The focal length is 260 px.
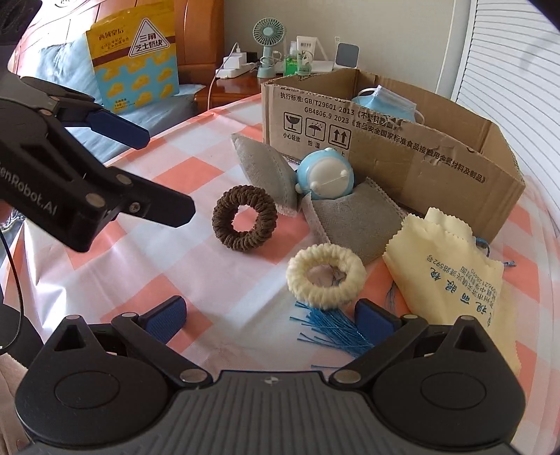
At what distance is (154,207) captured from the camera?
10.9cm

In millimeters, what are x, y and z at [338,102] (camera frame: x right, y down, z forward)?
(53, -110, 185)

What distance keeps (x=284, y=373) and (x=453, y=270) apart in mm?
142

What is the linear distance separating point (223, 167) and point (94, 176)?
7.13 inches

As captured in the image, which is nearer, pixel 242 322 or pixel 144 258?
pixel 242 322

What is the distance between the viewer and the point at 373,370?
63 millimetres

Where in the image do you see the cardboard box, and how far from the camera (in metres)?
(438, 175), 0.170 metres

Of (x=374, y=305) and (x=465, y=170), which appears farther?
(x=465, y=170)

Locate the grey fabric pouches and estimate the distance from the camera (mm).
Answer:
(354, 223), 176 mm

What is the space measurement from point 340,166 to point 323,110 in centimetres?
5.8

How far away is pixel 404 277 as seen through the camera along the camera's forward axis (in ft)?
0.493

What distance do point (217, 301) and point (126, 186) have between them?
0.292 feet

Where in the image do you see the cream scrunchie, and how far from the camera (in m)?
(326, 276), 0.165 m

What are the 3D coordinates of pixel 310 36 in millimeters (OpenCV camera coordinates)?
(135, -729, 722)

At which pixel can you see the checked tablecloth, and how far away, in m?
[140,265], 0.168 m

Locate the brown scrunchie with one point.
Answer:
(245, 219)

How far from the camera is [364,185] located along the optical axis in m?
0.203

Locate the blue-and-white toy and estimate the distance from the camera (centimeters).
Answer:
(326, 175), 18.3 centimeters

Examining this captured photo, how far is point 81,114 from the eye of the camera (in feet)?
0.424

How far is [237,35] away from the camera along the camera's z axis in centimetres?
76.6

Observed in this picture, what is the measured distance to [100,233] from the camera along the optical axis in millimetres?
188

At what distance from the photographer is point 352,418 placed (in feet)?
0.151

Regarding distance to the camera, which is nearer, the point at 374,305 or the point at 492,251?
the point at 374,305
